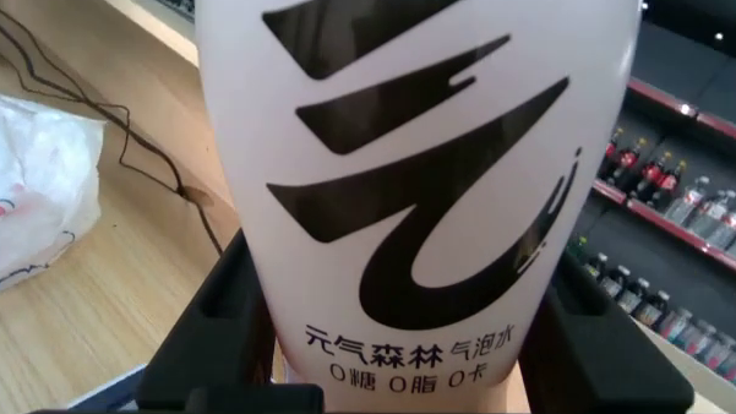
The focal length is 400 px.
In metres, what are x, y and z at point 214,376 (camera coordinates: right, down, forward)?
(-0.026, 0.029, 0.067)

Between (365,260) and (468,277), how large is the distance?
0.056 ft

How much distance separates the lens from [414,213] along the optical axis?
57 mm

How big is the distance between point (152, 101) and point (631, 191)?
62.84 inches

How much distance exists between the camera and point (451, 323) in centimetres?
6.9

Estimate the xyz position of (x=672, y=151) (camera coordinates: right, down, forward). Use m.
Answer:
(1.127, -0.206, 1.493)

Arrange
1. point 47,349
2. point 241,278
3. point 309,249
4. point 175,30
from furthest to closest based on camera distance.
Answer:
1. point 175,30
2. point 47,349
3. point 241,278
4. point 309,249

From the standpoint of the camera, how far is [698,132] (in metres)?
1.437

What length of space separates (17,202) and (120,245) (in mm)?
110

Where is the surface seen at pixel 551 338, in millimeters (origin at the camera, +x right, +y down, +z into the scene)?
(36, 26, 79)

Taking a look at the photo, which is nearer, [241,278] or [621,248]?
[241,278]

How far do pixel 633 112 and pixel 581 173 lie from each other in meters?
1.847

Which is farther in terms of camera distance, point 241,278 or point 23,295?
point 23,295

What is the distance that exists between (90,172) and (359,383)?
0.334m

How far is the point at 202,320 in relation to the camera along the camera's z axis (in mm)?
77

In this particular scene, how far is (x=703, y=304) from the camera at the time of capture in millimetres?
1493

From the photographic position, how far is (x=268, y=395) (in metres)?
0.061

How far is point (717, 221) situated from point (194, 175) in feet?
5.200

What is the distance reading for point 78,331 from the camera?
26.1cm

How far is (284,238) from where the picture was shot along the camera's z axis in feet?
0.211

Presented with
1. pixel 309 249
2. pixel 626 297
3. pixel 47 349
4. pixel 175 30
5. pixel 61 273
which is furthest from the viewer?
pixel 626 297

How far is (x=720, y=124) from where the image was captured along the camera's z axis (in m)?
1.357

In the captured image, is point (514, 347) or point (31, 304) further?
point (31, 304)
